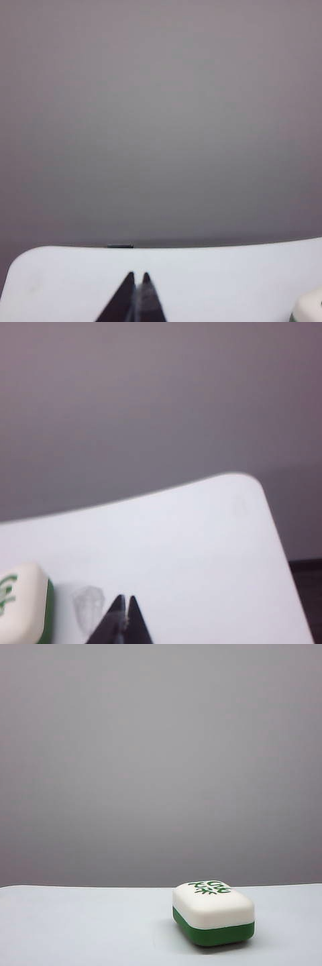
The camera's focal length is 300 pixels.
For a straight-on approach to the block at x=2, y=603, shift the end effector 15.0 centimeters to the left and 18.9 centimeters down.
The approach-axis offset between the TCP and the block at x=2, y=603 is 13.8 centimeters.
